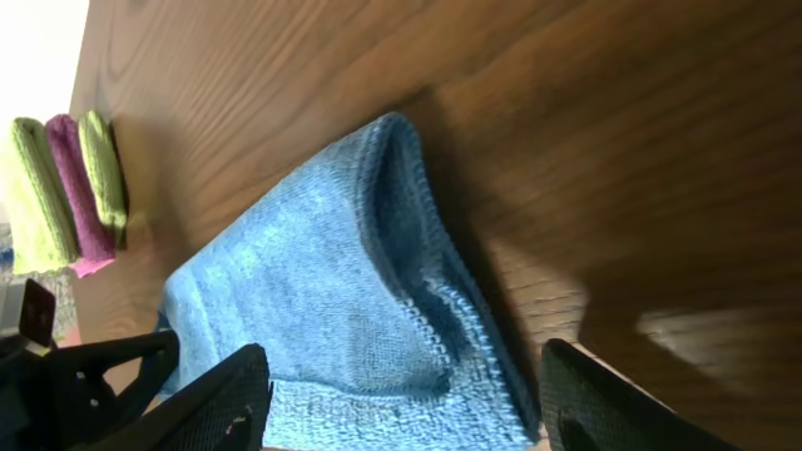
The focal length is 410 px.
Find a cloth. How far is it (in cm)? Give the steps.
Location: (95, 244)
Edges: (66, 115), (95, 270)
Apparent size = √((95 - 66)² + (270 - 115)²) = 158 px
Actual size ≈ 16.2 cm
Depth = focal length × actual size / apparent size = 410 × 16.2 / 158 = 42.0 cm
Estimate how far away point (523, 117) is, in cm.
10.4
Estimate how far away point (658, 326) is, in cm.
8.7
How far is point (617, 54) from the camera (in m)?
0.087
